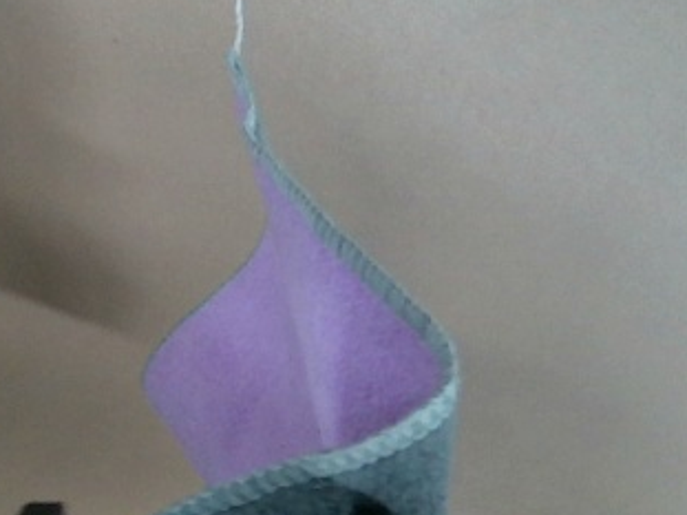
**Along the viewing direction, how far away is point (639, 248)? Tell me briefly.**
Relative to the camera, point (639, 248) sits at a depth of 547 mm.

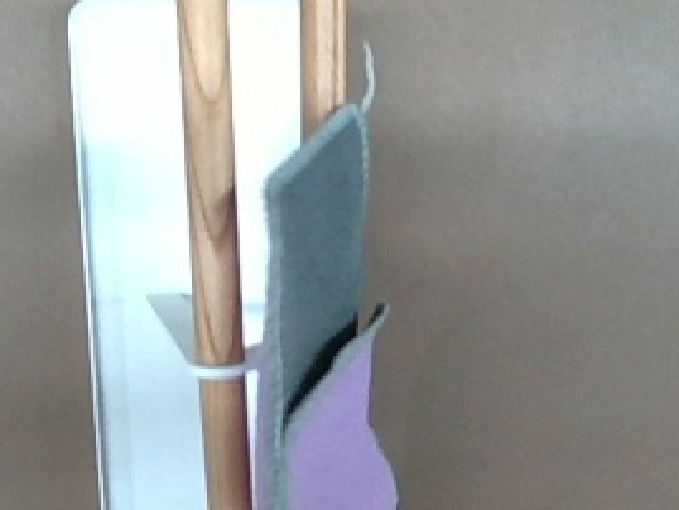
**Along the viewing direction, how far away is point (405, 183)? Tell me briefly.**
Relative to the camera, point (405, 183) sits at a depth of 441 mm.

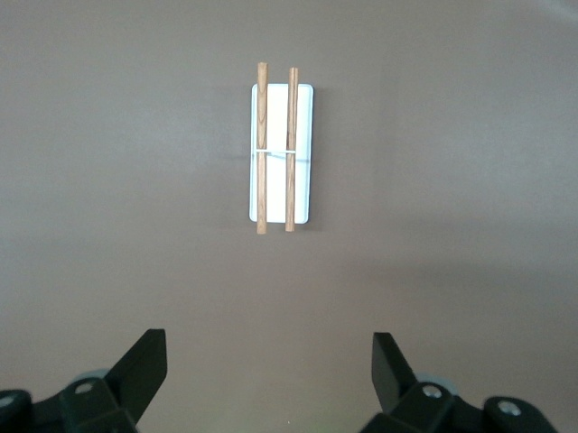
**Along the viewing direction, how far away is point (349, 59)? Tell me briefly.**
Relative to the camera, point (349, 59) sits at a depth of 595 mm.

